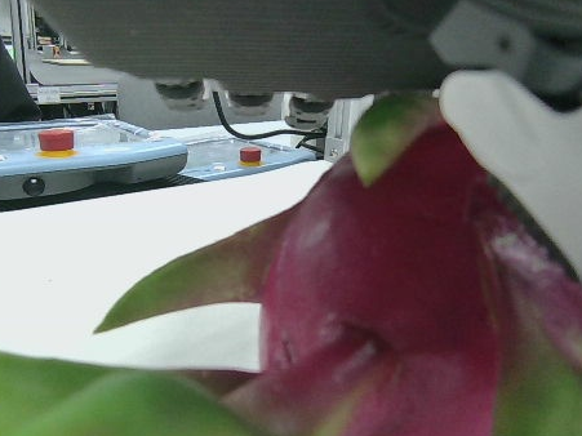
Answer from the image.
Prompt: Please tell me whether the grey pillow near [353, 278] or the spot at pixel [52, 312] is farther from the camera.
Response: The camera can't see the grey pillow from here.

